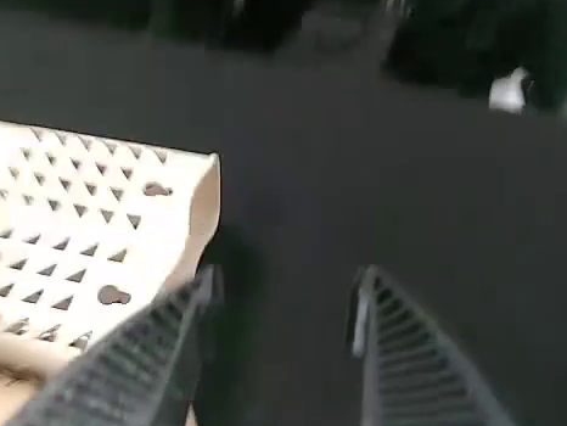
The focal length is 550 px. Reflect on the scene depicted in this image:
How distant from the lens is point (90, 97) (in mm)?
425

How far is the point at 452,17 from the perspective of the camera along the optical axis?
88.4 cm

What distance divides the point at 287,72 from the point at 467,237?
0.190m

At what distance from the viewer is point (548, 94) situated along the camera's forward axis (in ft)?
2.779

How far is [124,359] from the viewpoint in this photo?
102mm

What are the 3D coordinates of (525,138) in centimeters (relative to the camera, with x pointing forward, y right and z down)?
(42.0, 17.9, -5.6)

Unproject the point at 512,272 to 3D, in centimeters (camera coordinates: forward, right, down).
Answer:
(36.6, 14.7, 3.8)

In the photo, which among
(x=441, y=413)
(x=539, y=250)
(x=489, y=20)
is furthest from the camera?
(x=489, y=20)

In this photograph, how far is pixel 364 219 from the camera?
38.1 centimetres

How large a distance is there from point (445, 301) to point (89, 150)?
236mm

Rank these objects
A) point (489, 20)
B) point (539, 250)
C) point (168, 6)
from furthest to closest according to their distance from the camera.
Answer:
point (489, 20) > point (168, 6) > point (539, 250)

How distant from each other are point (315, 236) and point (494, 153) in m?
0.150

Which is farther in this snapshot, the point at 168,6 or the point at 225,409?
the point at 168,6

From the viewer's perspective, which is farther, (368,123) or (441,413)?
(368,123)

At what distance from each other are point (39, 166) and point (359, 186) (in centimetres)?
21.1

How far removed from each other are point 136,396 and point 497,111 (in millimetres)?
403

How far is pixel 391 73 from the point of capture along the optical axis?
99.1cm

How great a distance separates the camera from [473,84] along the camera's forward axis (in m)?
0.925

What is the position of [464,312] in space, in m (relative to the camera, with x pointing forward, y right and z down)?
(0.351, 0.111, 0.061)

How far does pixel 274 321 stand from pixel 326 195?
99mm

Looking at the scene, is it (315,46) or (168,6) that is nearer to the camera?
(168,6)

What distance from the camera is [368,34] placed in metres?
1.039

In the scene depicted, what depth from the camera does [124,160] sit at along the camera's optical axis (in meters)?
0.314
